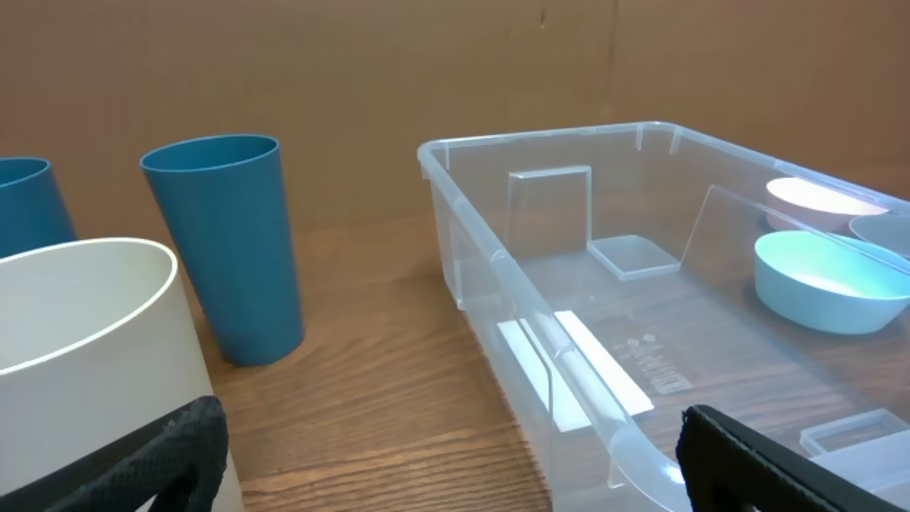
Q1. Compute the lateral displacement of the blue cup at (213, 175) from the center of the fingertips. (Unit: cm) Tell me briefly.
A1. 15.4 cm to the left to line up with the blue cup at (213, 175).

Q2. The bowl at (826, 286): nearer than 76 cm to the end effector's fingertips?
A2. yep

Q3. How far does the arm still need to advance before the fingertips are even with the blue cup at (213, 175)? (Unit: cm) Tell me briefly.
A3. I'd say 21.2 cm.

